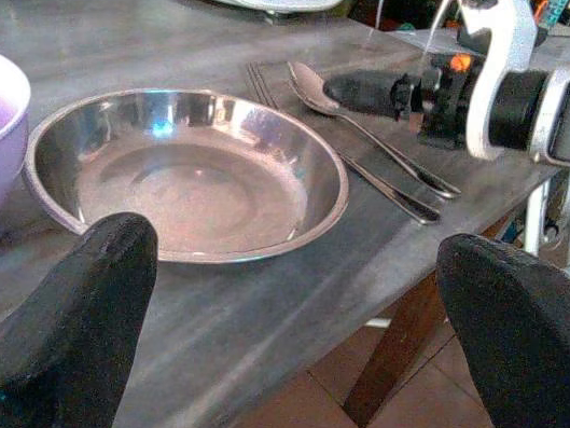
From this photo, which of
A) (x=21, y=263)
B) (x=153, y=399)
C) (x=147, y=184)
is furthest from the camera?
(x=147, y=184)

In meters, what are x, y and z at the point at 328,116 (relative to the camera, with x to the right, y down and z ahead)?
(0.035, -0.079, 0.359)

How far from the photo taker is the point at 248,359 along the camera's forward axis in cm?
16.9

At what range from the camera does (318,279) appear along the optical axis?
211 millimetres

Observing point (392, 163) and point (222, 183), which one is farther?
point (392, 163)

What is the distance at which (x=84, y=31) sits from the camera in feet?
1.34

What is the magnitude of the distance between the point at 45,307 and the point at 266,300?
0.14 metres

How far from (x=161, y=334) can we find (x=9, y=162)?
3.31 inches

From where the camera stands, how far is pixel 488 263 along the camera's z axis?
8.5 cm

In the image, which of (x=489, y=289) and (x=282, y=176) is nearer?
(x=489, y=289)

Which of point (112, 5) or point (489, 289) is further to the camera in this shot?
point (112, 5)

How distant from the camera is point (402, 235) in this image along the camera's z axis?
25.2 centimetres

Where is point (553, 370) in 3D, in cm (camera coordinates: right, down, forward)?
(4.0, 2.3, 6.7)

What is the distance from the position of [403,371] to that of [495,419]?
2.386 feet

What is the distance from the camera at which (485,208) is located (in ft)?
0.95

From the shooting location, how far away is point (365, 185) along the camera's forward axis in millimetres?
283

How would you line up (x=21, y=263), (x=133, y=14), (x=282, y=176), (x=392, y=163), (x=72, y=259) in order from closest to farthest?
(x=72, y=259)
(x=21, y=263)
(x=282, y=176)
(x=392, y=163)
(x=133, y=14)

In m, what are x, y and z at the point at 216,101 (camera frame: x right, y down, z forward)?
(-0.044, -0.071, 0.276)

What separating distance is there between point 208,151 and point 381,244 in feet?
0.38

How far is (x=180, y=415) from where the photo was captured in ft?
0.48

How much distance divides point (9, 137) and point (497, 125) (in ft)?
0.79

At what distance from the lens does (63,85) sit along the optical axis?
31.1 cm

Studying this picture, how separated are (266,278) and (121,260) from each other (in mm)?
129
